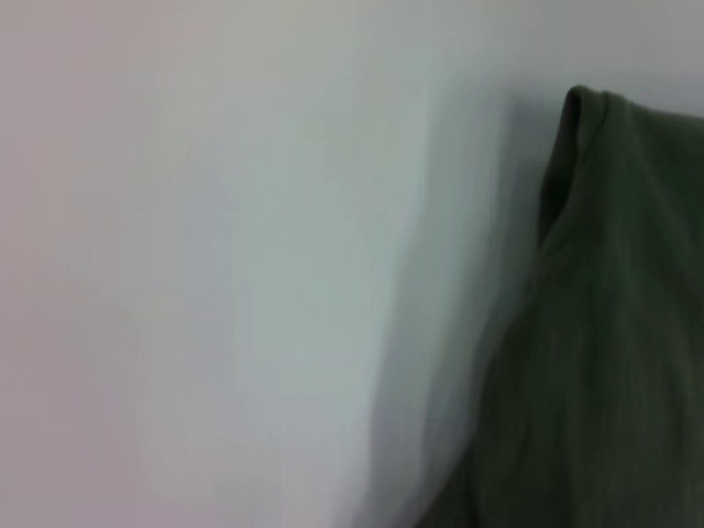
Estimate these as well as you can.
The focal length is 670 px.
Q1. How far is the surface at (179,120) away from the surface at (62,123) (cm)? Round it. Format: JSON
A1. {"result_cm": 3}

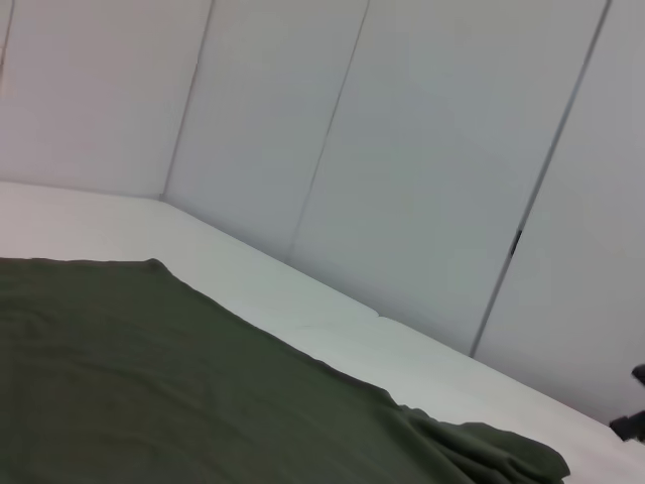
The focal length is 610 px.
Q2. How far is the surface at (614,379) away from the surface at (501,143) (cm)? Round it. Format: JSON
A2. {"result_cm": 36}

